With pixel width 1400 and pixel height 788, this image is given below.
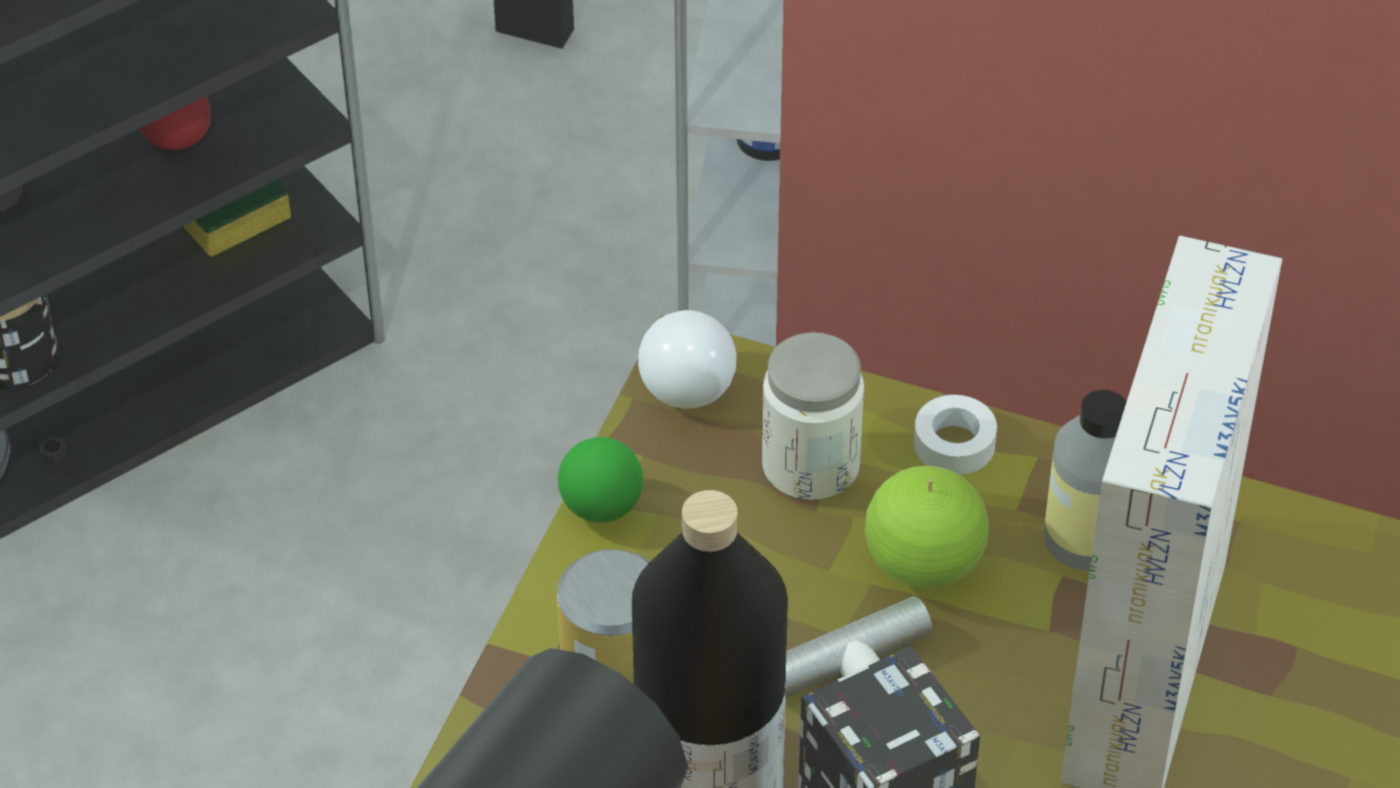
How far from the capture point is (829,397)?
2123 millimetres

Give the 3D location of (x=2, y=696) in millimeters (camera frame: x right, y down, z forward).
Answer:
(-682, 296, 3224)

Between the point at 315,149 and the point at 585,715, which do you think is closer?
the point at 585,715

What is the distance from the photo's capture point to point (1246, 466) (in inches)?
103.34

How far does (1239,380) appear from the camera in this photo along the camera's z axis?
187.8 centimetres

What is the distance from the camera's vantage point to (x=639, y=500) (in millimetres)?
2199

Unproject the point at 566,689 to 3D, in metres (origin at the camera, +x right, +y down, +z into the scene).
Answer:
(-0.065, 0.144, 1.604)

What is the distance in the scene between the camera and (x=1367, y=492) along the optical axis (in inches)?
102.18

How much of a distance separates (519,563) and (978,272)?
35.25 inches

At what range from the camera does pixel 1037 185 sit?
2.486 meters

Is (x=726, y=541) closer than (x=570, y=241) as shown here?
Yes

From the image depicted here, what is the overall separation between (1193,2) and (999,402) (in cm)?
47.9

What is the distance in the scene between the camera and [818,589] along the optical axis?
2.149m

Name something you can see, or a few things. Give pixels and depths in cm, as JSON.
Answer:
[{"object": "box", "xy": [1168, 515], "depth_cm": 183.3}, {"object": "ball", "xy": [687, 359], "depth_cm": 220.5}]

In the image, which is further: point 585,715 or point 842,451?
point 842,451

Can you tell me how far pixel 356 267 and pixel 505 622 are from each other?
5.004 ft

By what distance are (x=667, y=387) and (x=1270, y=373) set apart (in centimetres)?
56.5

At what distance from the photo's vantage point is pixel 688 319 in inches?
87.35
